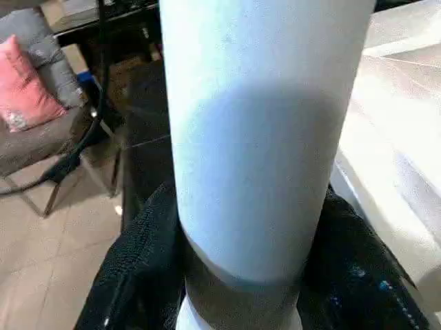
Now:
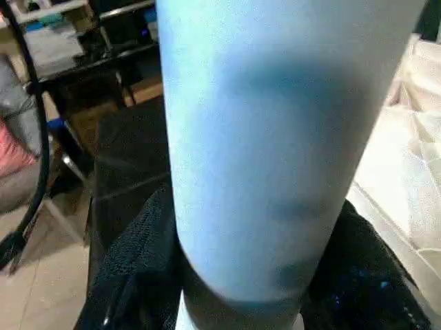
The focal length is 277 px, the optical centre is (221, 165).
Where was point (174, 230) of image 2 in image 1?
on the gripper
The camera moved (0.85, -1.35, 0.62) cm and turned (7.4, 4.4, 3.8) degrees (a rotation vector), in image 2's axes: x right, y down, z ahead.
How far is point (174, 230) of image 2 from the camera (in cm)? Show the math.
Same point in image 1: it moves with the camera, so can't triangulate
Depth: about 7.6 cm
